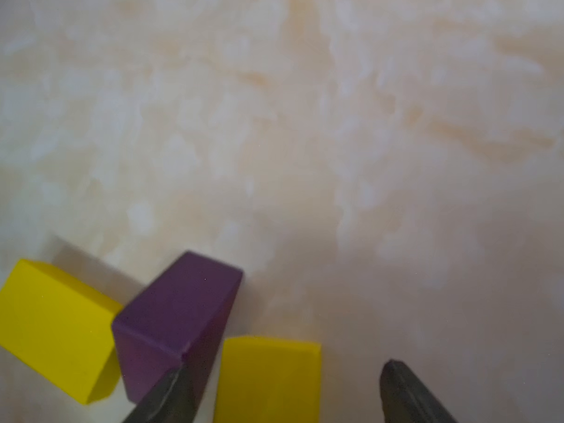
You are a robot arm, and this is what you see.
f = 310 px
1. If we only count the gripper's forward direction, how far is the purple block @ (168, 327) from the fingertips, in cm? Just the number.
1.3
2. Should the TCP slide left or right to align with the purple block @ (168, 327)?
left
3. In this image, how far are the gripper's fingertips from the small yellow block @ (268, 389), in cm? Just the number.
0.8
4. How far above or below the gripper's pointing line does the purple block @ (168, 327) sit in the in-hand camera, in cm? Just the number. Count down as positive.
-0.8
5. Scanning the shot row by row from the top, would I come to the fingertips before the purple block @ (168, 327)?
no
